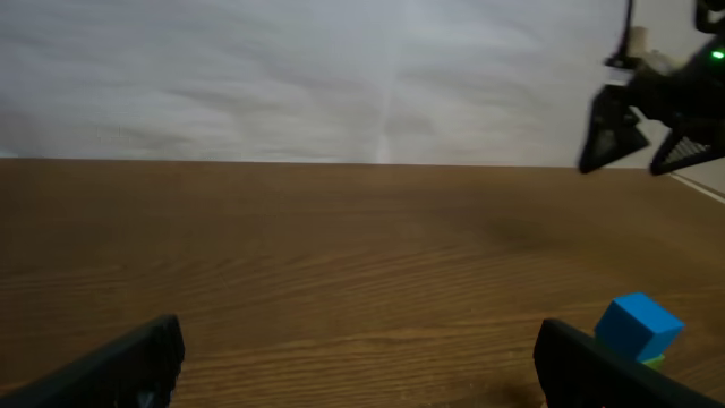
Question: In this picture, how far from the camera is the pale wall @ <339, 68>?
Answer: 58.8 cm

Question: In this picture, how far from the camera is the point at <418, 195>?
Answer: 60.3 cm

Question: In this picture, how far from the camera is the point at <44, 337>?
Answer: 28.6 cm

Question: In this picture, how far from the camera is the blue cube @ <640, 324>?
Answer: 22.2 cm

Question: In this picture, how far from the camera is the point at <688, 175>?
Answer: 93.4 cm

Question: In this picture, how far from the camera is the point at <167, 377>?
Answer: 9.3 cm

